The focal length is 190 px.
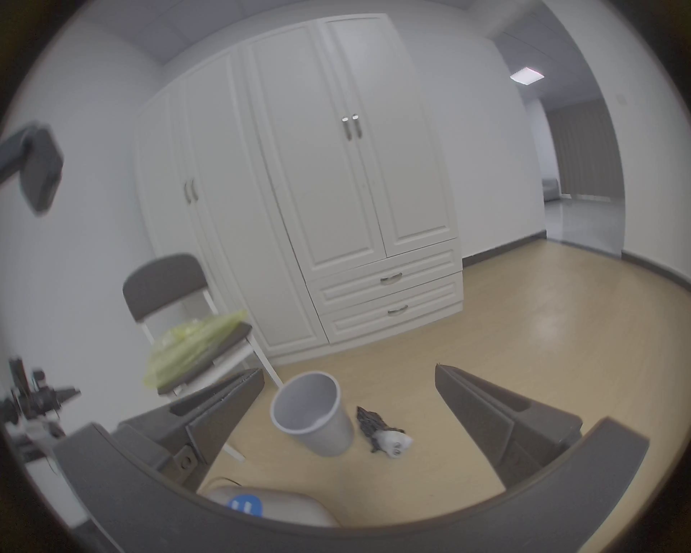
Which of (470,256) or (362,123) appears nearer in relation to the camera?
(362,123)

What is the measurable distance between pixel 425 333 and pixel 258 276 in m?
0.90

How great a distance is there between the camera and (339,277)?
0.86 meters

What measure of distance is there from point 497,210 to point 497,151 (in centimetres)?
55.3

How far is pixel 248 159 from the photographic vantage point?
671mm

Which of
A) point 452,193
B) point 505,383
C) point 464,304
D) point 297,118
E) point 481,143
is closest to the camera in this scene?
point 505,383

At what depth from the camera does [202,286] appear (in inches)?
29.71

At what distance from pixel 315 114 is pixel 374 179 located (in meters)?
0.39

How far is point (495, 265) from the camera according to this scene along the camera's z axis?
1334mm

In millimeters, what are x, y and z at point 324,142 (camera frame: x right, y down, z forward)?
(-87, -561, 678)

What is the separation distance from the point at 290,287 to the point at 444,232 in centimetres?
78.6

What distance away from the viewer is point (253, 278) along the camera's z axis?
84.0 centimetres

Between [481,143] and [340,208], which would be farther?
[481,143]

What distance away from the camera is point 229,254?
0.79 meters

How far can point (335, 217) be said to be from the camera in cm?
78.3

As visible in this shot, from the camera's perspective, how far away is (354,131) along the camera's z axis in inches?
26.32

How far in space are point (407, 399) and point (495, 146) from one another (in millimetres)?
2069

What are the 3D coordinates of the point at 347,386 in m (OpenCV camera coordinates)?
(0.011, 0.492, 0.766)

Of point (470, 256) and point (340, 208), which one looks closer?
point (340, 208)

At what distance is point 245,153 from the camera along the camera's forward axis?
66.2cm

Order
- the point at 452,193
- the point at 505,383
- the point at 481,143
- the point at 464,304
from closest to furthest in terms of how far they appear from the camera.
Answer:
1. the point at 505,383
2. the point at 452,193
3. the point at 464,304
4. the point at 481,143

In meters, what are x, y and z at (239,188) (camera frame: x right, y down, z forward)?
(-0.469, -0.391, 0.707)

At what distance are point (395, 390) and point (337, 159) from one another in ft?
3.22
